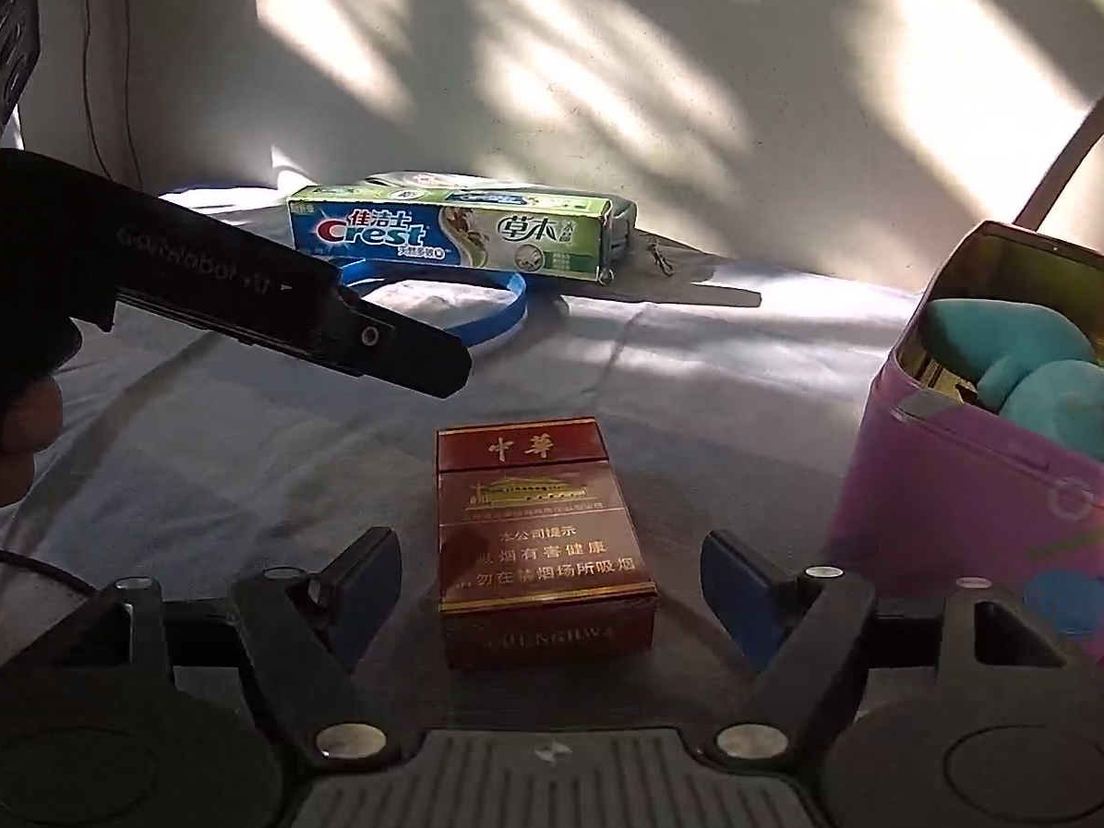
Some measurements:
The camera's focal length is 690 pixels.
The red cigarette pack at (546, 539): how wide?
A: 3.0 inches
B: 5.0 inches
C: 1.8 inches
C: 1.8 inches
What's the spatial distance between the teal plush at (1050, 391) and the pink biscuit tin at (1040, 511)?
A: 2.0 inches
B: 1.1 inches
A: 2.0 inches
